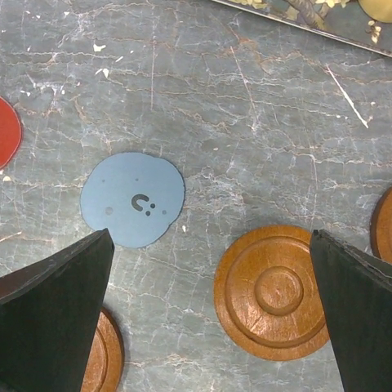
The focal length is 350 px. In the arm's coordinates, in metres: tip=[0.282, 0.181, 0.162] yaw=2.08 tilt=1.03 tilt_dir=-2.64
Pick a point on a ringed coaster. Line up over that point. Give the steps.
Ringed coaster: pixel (278, 291)
Spot straight below the gripper: (210, 242)
Gap right in the image ≈ 0.057 m
Gap up in the image ≈ -0.040 m
Image right, in the arm's axes = (cos(yaw), sin(yaw)) = (cos(2.08), sin(2.08)) = (-0.487, 0.873)
Image up, in the arm's axes = (-sin(yaw), cos(yaw)) = (-0.873, -0.487)
Move = gap right × image right + gap up × image up = 0.057 × (-0.487, 0.873) + (-0.040) × (-0.873, -0.487) = (0.007, 0.069) m
Target = tip + move = (0.282, 0.181) + (0.007, 0.069) = (0.289, 0.250) m
Length of the move = √(0.007² + 0.069²) = 0.069 m
Lined up to begin with (within 0.02 m)? 0.069 ≥ 0.02, so no
